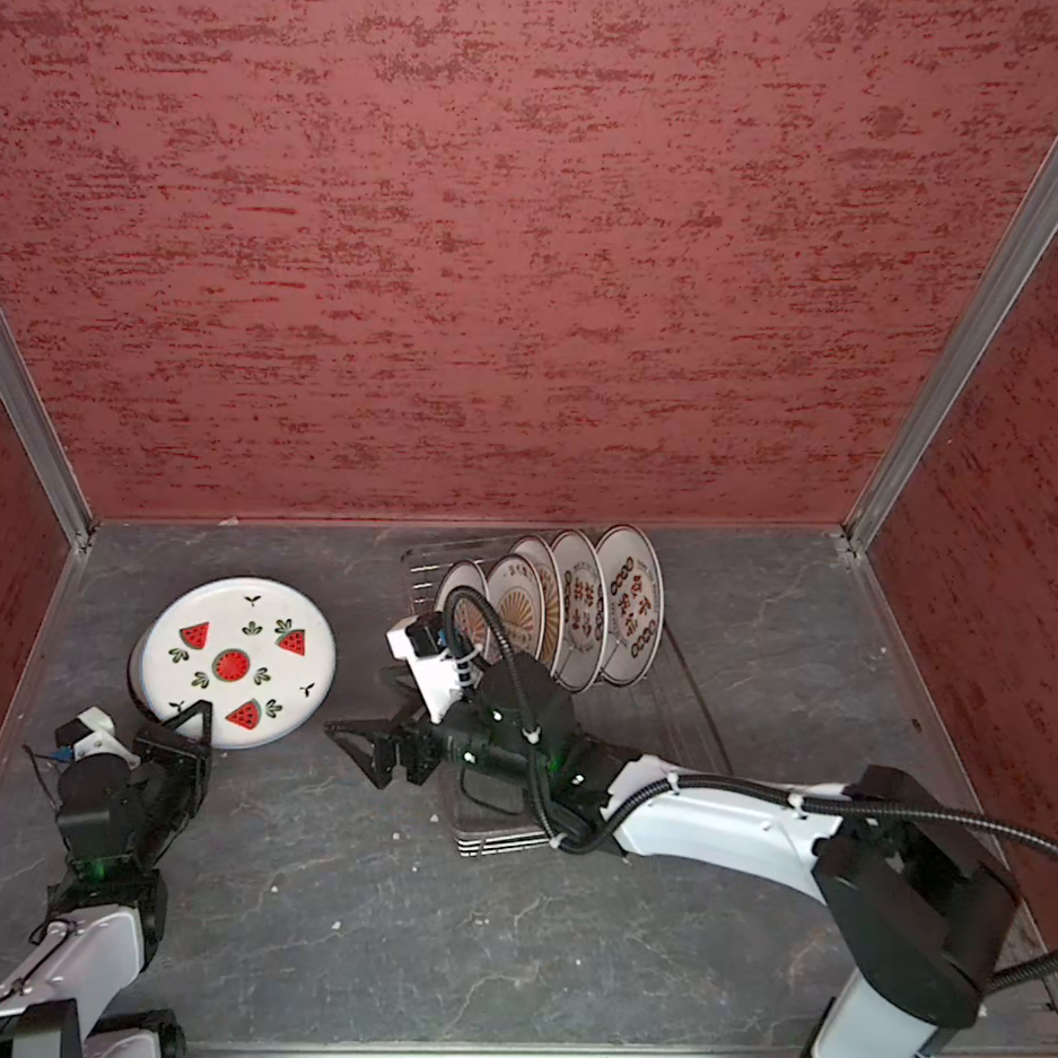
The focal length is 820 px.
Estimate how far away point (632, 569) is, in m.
1.014
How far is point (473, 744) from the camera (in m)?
0.715
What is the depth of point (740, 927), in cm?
86.7
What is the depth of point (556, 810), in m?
0.653
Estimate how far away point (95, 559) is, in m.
1.214
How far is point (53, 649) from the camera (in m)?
1.130
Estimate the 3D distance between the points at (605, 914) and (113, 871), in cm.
50.2
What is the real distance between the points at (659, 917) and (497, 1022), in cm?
20.6
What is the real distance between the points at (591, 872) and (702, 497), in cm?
61.7
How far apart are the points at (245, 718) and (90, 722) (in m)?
0.151
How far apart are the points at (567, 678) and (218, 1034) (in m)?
0.546
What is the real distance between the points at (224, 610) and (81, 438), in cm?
43.4
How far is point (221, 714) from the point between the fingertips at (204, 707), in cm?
2.1
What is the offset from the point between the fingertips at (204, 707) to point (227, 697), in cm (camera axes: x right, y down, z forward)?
2.2, -1.0, 0.7
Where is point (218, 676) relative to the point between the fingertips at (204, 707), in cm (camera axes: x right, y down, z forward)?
1.0, -3.1, 1.8
